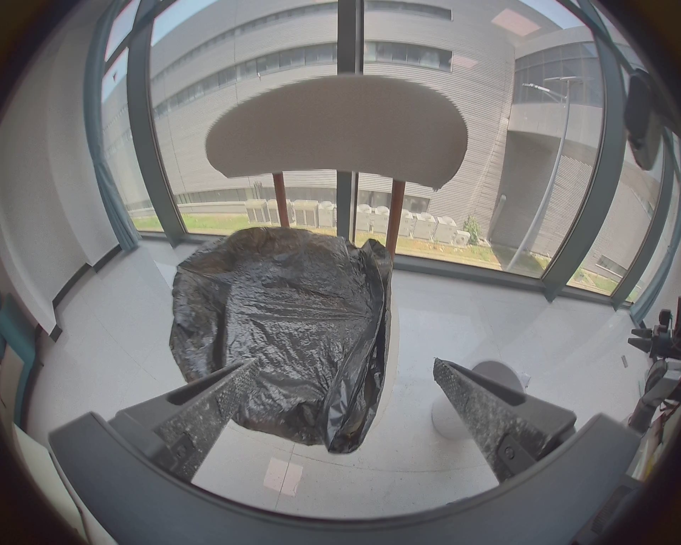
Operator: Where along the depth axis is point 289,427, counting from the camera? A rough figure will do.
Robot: 17 centimetres.
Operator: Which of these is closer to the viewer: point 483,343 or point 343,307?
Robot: Point 343,307.
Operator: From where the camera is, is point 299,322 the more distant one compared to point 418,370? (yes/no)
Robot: No.
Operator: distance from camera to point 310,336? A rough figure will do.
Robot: 26 centimetres.
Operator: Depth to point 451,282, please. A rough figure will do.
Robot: 99 centimetres.
